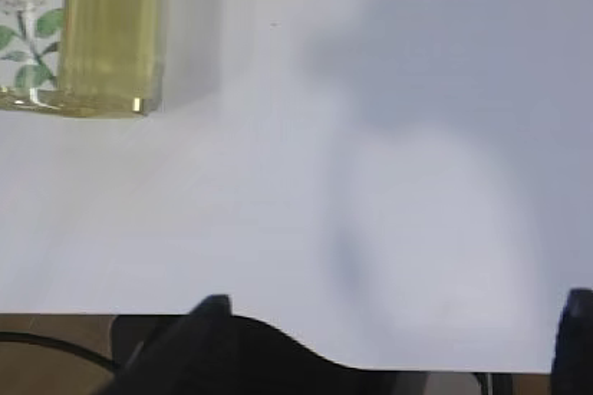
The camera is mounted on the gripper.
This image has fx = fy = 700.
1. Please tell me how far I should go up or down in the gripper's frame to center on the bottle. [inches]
Should be 0.6 in up.
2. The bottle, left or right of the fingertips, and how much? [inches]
Best guess: 4.7 in to the left.
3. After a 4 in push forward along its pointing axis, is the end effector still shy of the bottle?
yes
